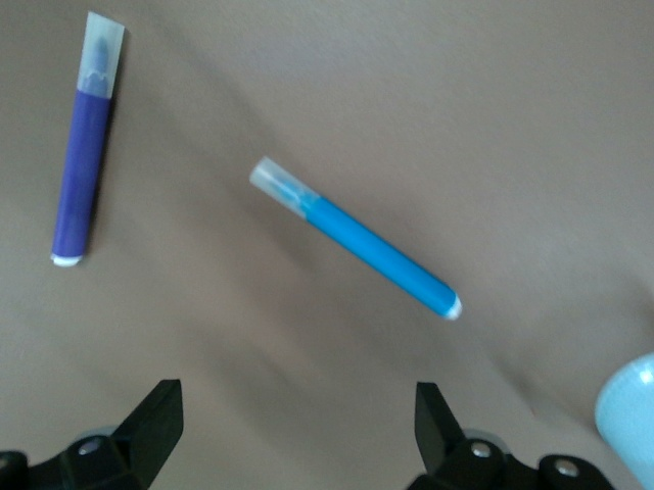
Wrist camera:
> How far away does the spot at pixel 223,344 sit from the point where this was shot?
I'd say 24.6 cm.
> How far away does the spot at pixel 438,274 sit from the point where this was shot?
I'd say 22.3 cm.
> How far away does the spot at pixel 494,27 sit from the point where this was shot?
I'd say 18.3 cm.
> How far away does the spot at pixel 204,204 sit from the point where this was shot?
I'd say 21.9 cm.
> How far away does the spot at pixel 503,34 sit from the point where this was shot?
I'd say 18.4 cm.
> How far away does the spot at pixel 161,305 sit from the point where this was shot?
I'd say 24.0 cm.
